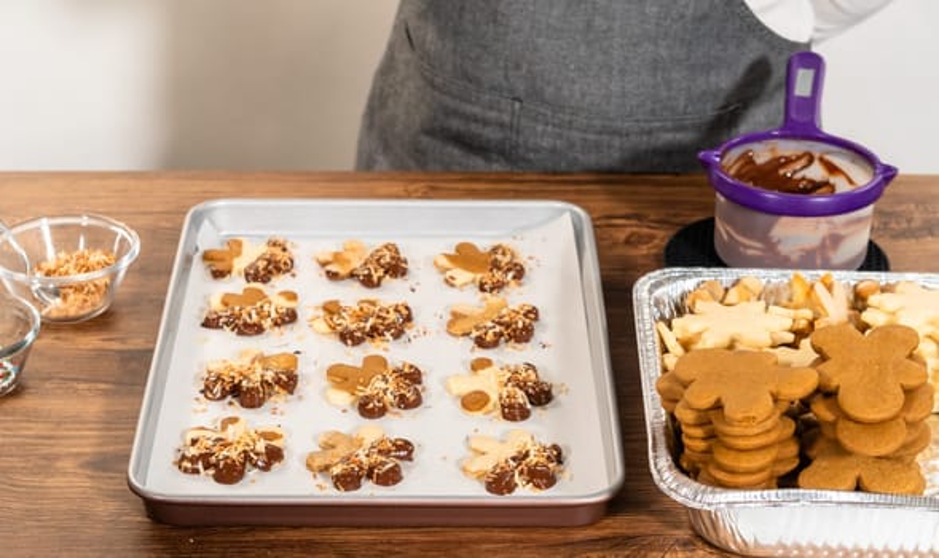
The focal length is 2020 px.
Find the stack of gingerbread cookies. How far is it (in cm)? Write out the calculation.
Pixel: (868, 412)
Edge pixels: (864, 490), (872, 329)
Size in pixels = sqrt((872 - 864)^2 + (490 - 329)^2) = 161 px
Actual size ≈ 10.3 cm
Depth = focal length * actual size / size in pixels = 2020 * 10.3 / 161 = 129.2 cm
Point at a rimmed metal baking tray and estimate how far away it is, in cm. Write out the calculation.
Pixel: (424, 348)
Edge pixels: (147, 381), (606, 353)
Size in pixels = sqrt((606 - 147)^2 + (381 - 353)^2) = 460 px
Actual size ≈ 33.6 cm
Depth = focal length * actual size / size in pixels = 2020 * 33.6 / 460 = 147.5 cm
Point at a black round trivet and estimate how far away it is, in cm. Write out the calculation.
Pixel: (707, 257)
Edge pixels: (665, 244), (888, 260)
Size in pixels = sqrt((888 - 665)^2 + (260 - 244)^2) = 224 px
Actual size ≈ 17.9 cm
Depth = focal length * actual size / size in pixels = 2020 * 17.9 / 224 = 161.4 cm
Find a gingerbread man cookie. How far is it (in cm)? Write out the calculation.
Pixel: (742, 383)
Edge pixels: (676, 375), (813, 389)
Size in pixels = sqrt((813 - 676)^2 + (389 - 375)^2) = 138 px
Actual size ≈ 8.8 cm
Depth = focal length * actual size / size in pixels = 2020 * 8.8 / 138 = 128.8 cm
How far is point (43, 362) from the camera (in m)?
1.500
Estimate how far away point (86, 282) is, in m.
1.534
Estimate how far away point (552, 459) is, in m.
1.381
